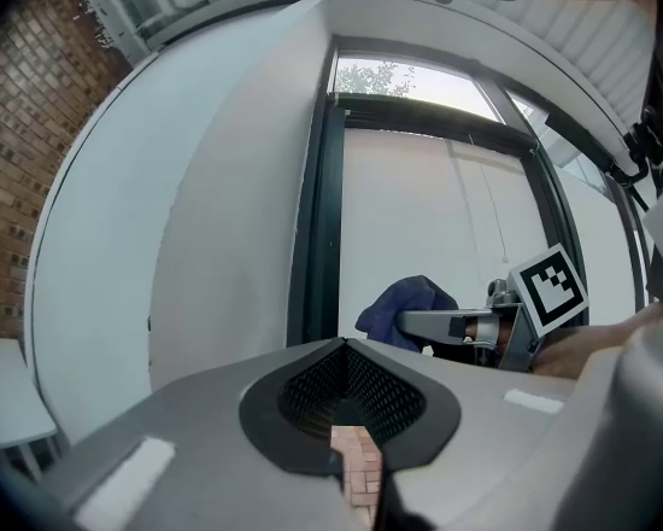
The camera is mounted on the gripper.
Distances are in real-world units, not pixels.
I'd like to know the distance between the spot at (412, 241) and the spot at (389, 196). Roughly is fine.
15 centimetres.

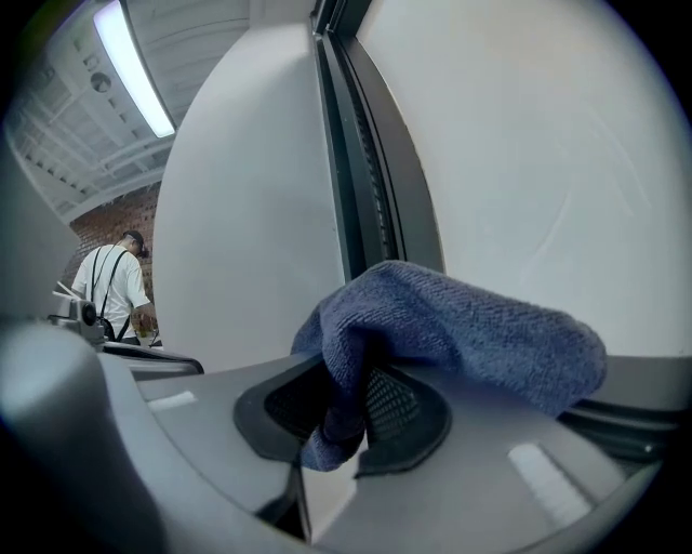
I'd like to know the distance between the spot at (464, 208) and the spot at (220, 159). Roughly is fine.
37 centimetres.

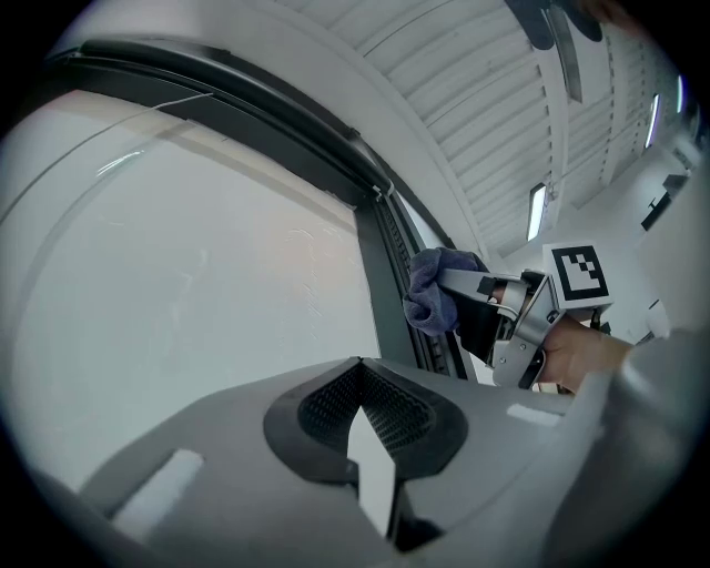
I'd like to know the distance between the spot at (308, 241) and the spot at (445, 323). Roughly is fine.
21 centimetres.

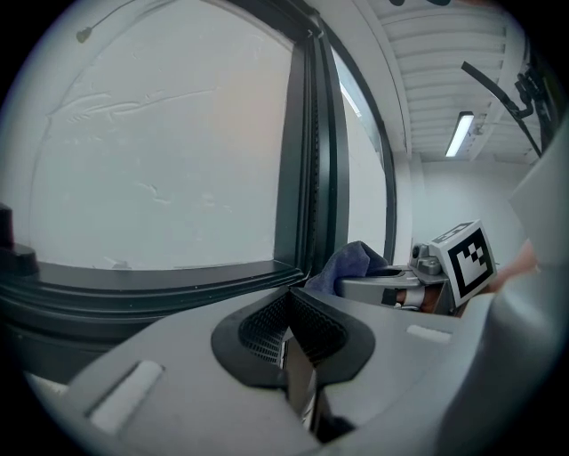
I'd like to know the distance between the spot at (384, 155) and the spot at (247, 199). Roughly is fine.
209 centimetres.

